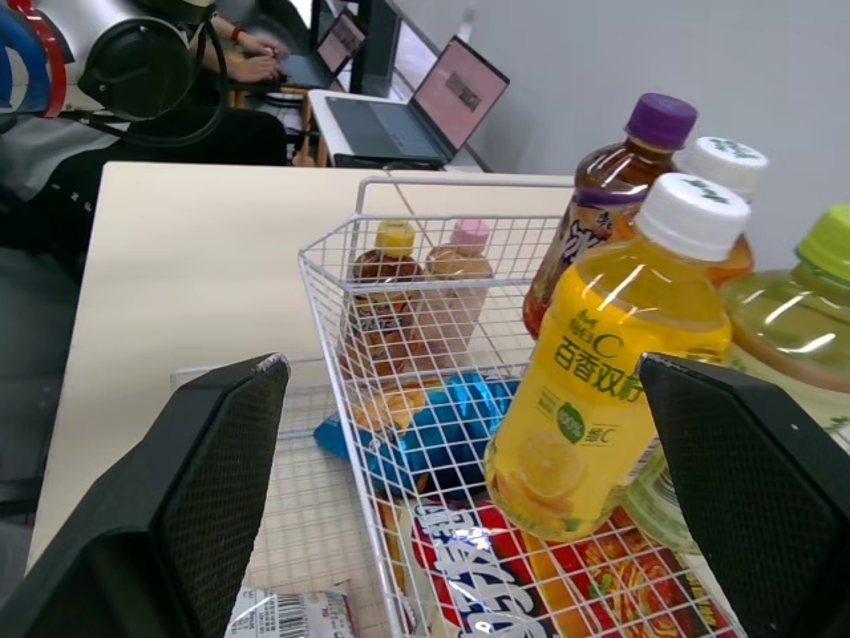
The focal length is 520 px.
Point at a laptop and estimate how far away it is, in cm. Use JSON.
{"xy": [426, 129], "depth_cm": 127.4}
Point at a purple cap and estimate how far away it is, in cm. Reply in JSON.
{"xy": [662, 120], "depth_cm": 24.9}
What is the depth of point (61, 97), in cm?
30.0
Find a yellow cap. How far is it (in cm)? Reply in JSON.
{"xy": [396, 235], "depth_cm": 39.6}
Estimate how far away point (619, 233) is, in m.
0.24
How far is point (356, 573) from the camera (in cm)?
34.5
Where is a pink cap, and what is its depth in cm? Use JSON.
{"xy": [470, 233], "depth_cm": 41.8}
